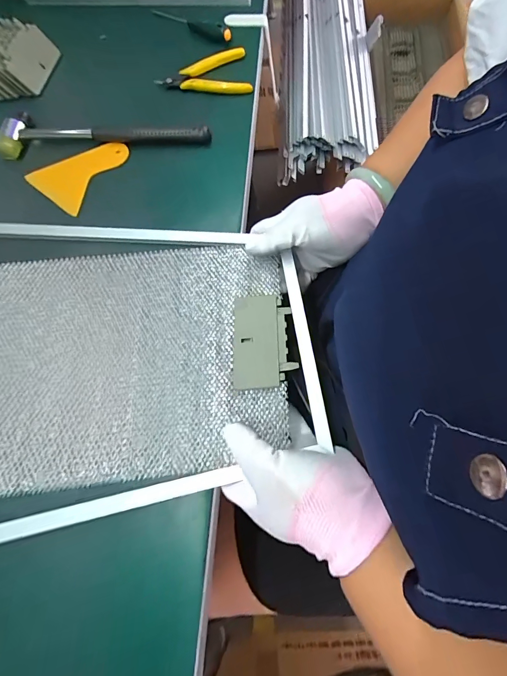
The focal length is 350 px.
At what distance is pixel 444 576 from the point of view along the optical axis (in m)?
0.144

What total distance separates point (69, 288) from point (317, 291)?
0.817 ft

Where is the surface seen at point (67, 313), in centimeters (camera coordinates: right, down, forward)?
(-17.3, -3.3, 37.9)

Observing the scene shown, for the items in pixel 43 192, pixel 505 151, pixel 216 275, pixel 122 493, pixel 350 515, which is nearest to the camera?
pixel 505 151

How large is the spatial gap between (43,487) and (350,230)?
0.328 meters

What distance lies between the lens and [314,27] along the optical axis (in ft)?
1.937

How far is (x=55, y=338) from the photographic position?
1.234 ft

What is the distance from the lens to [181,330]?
35.6cm

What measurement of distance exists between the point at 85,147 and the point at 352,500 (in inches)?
17.97

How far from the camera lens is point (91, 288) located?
0.379 meters

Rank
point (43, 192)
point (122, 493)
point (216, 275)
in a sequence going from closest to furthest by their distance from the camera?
point (122, 493) < point (216, 275) < point (43, 192)

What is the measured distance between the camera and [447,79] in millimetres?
276

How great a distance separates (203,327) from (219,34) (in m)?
0.403

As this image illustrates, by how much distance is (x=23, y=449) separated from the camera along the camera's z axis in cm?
35.7

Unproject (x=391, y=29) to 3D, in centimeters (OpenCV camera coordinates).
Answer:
(33.5, -76.1, 69.1)

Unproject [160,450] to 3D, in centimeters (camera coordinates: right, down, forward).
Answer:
(-7.1, 8.4, 33.5)

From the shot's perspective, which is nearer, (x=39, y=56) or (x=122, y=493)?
(x=122, y=493)

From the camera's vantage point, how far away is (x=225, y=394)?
1.104 ft

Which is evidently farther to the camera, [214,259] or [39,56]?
[39,56]

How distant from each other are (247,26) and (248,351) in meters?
0.471

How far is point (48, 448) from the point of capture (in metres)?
0.354

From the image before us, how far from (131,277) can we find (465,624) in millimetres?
346

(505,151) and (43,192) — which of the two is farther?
(43,192)
